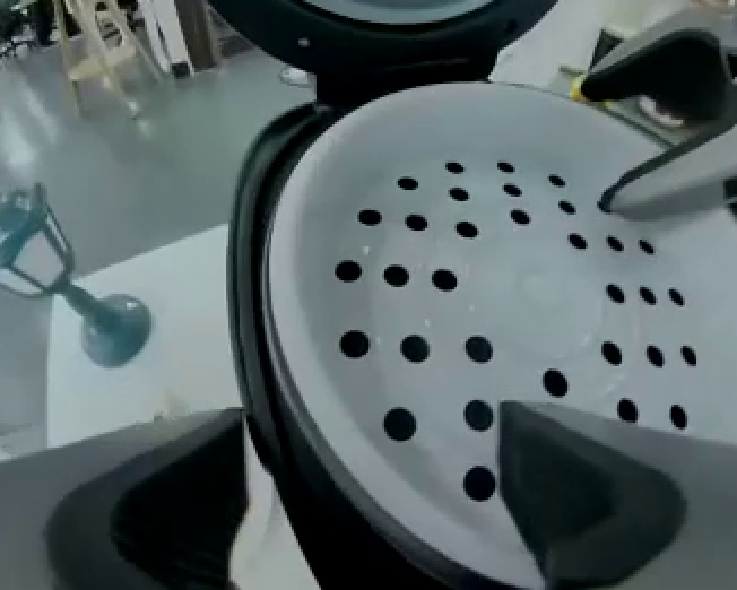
depth from camera for the spot at <197, 80>
No need to be exact. Don't use digits.

One hundred sixty-two centimetres

Is the spot at <179, 301> further back in the scene than the spot at <532, 292>? Return a boolean.

True

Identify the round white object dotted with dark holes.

It is a perforated steamer tray or basket sitting in a dark-rimmed cooker.

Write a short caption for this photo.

Robot grippers work over an open cooker fitted with a white perforated steamer insert.

Tell me the distance between the spot at <532, 292> and the spot at <197, 80>. No need to be exact. Don't use digits.

Two hundred twenty-one centimetres

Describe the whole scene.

A white steamer insert full of round holes sits in a black cooker with its lid open, while dark-tipped gripper fingers reach in from the bottom and another gripper arm enters from the right. To the left, a teal object with a rounded end lies on or beside a white table. A shiny grey floor and a wooden stand are visible in the background.

